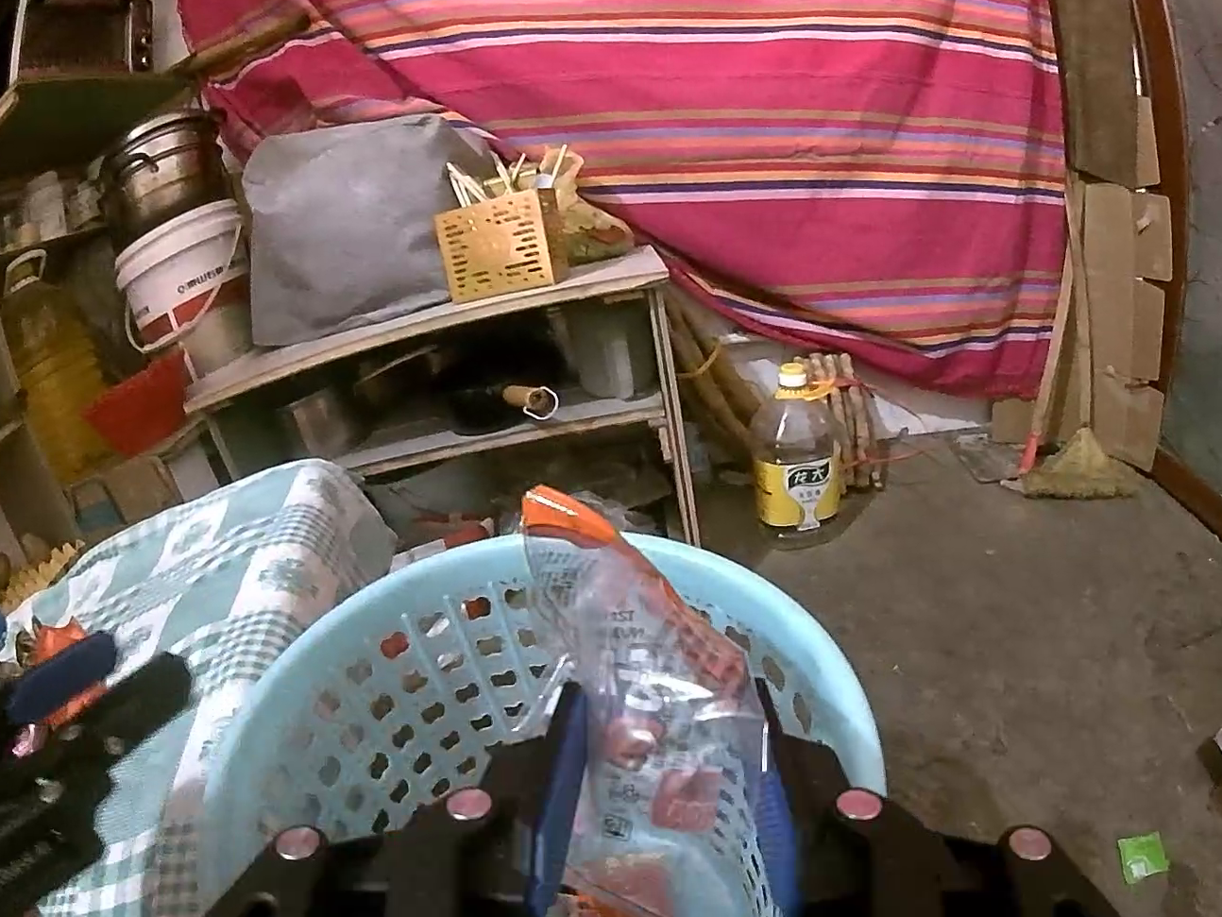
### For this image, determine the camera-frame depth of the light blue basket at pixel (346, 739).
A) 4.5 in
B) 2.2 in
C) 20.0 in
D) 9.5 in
D

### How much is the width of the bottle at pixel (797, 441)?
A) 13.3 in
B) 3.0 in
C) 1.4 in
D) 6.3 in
D

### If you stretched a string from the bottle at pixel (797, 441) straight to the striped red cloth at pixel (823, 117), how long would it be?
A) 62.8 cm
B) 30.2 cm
A

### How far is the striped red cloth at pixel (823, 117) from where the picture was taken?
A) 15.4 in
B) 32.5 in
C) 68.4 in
B

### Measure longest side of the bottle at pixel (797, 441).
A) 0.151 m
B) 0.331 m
B

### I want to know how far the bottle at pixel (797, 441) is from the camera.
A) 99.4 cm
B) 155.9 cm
A

